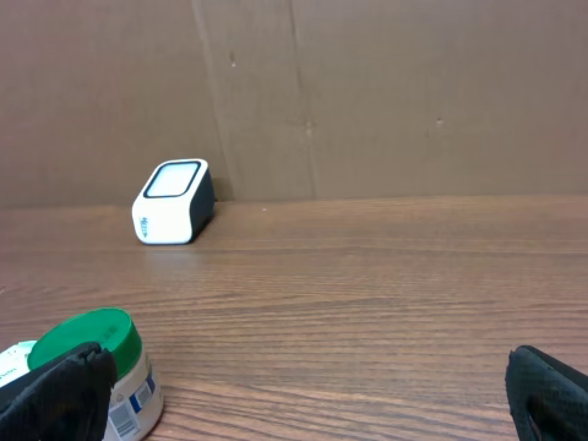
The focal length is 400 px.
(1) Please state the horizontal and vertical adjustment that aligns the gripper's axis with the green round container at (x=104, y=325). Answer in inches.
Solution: 5.9 inches to the left, then 4.4 inches down
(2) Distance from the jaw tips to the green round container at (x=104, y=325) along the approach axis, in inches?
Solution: about 5.8 inches
